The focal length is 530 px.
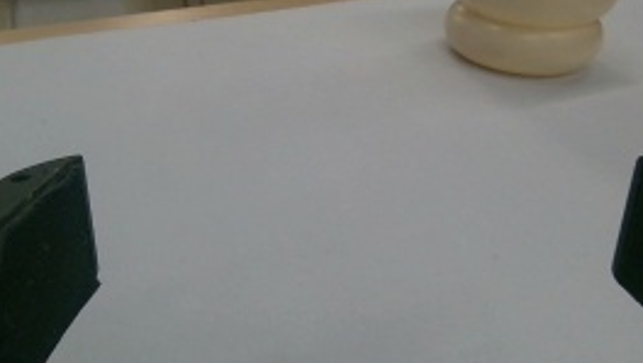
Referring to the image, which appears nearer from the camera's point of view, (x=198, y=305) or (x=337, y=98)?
(x=198, y=305)

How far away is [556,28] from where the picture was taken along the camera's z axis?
328 millimetres

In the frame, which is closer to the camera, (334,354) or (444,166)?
(334,354)

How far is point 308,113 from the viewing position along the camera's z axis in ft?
0.96

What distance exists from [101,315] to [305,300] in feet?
0.22

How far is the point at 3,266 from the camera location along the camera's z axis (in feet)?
0.20

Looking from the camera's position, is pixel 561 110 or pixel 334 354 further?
pixel 561 110

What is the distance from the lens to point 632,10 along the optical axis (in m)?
0.48

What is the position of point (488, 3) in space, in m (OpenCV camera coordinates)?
(0.104, -0.111, 0.331)

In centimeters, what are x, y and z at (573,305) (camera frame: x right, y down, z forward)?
(8.5, 4.2, 18.4)

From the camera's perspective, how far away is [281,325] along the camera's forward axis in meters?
0.17

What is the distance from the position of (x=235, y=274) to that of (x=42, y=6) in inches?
119.51

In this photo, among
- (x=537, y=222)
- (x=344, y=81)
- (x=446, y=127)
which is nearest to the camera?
(x=537, y=222)

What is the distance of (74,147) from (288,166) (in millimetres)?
106

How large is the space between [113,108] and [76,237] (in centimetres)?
22.5

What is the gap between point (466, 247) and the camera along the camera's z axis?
20.6cm

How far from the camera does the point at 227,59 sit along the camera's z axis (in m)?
0.35

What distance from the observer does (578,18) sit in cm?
32.6

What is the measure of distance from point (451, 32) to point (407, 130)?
123mm

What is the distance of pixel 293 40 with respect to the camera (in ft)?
1.27

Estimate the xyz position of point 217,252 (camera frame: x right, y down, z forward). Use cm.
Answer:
(-3.9, 2.6, 19.6)

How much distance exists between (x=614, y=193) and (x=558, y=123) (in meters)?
0.07

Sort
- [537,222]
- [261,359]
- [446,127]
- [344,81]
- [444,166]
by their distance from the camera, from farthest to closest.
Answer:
[344,81], [446,127], [444,166], [537,222], [261,359]
